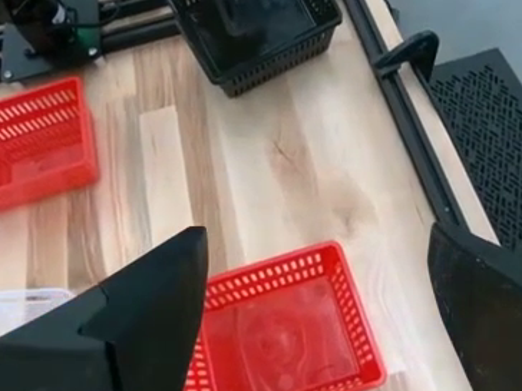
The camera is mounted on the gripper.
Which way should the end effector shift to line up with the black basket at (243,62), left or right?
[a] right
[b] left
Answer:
b
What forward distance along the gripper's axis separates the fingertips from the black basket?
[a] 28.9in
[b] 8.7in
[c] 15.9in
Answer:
c
